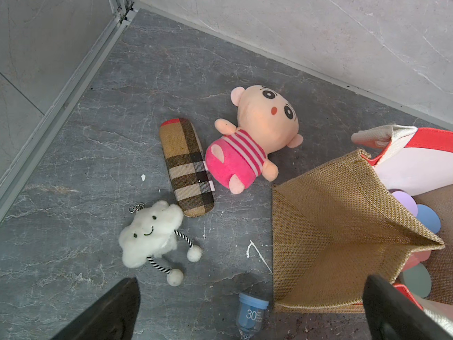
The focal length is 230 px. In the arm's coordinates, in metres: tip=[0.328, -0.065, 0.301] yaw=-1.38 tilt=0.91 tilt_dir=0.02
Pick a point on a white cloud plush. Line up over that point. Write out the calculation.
White cloud plush: pixel (150, 234)
Going straight down, the gripper lands at: (209, 278)
Error right in the image ≈ -0.087 m
Error up in the image ≈ 0.054 m
Image right, in the arm's axes = (cos(yaw), sin(yaw)) = (cos(-1.38), sin(-1.38)) = (0.190, -0.982)
Image up, in the arm's axes = (-sin(yaw), cos(yaw)) = (0.982, 0.190)
Move = error right × image right + error up × image up = -0.087 × (0.190, -0.982) + 0.054 × (0.982, 0.190) = (0.036, 0.096) m
New position = tip + move = (0.328, -0.065) + (0.036, 0.096) = (0.364, 0.031) m
Distance to move = √(0.036² + 0.096²) = 0.103 m
Lined up before the move (within 0.02 m)? 0.103 ≥ 0.02, so no
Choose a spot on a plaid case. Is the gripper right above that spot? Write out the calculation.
Plaid case: pixel (187, 168)
Going straight down, the gripper lands at: (209, 278)
Error right in the image ≈ -0.049 m
Error up in the image ≈ 0.149 m
Image right, in the arm's axes = (cos(yaw), sin(yaw)) = (cos(-1.38), sin(-1.38)) = (0.190, -0.982)
Image up, in the arm's axes = (-sin(yaw), cos(yaw)) = (0.982, 0.190)
Move = error right × image right + error up × image up = -0.049 × (0.190, -0.982) + 0.149 × (0.982, 0.190) = (0.137, 0.076) m
New position = tip + move = (0.328, -0.065) + (0.137, 0.076) = (0.465, 0.011) m
Distance to move = √(0.137² + 0.076²) = 0.157 m
Lined up (within 0.02 m)? 0.157 ≥ 0.02, so no
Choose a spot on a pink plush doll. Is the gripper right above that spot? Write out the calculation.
Pink plush doll: pixel (254, 135)
Going straight down, the gripper lands at: (209, 278)
Error right in the image ≈ 0.051 m
Error up in the image ≈ 0.196 m
Image right, in the arm's axes = (cos(yaw), sin(yaw)) = (cos(-1.38), sin(-1.38)) = (0.190, -0.982)
Image up, in the arm's axes = (-sin(yaw), cos(yaw)) = (0.982, 0.190)
Move = error right × image right + error up × image up = 0.051 × (0.190, -0.982) + 0.196 × (0.982, 0.190) = (0.202, -0.013) m
New position = tip + move = (0.328, -0.065) + (0.202, -0.013) = (0.530, -0.078) m
Distance to move = √(0.202² + (-0.013)²) = 0.202 m
Lined up (within 0.02 m)? 0.202 ≥ 0.02, so no
